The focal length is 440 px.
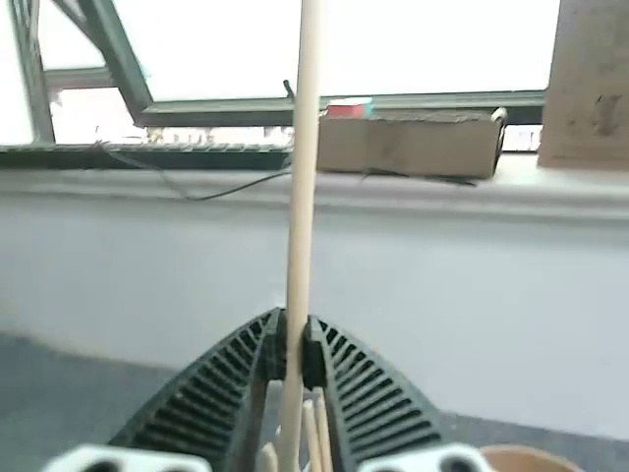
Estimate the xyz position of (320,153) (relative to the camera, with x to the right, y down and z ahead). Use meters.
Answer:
(-0.005, -0.083, 0.444)

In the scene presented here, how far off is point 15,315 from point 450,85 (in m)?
0.789

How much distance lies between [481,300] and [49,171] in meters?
0.520

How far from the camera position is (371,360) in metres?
0.104

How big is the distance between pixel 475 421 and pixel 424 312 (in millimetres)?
136

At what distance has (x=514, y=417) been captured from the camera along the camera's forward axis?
484 millimetres

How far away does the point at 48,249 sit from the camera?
0.617 meters

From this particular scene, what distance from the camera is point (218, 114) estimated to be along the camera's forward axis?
0.890m

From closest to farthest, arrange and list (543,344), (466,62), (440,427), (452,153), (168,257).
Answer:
(440,427)
(452,153)
(543,344)
(168,257)
(466,62)

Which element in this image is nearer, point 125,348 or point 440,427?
point 440,427

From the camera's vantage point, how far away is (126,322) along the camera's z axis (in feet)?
2.010

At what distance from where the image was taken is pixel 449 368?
49.2cm

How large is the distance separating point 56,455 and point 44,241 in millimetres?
293

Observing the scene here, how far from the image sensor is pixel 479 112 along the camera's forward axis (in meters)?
0.737

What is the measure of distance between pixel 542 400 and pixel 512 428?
4.5cm

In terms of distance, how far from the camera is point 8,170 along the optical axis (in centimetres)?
55.7

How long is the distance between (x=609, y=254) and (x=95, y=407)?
581 mm

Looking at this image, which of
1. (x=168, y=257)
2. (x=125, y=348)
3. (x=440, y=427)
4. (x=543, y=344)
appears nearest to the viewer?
(x=440, y=427)

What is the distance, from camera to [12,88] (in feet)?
2.343

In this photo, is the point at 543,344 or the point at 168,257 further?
the point at 168,257

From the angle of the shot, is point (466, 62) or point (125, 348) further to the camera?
point (466, 62)

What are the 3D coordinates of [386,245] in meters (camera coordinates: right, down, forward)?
(0.065, 0.009, 0.473)

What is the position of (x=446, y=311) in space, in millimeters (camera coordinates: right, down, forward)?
(129, 80, 475)
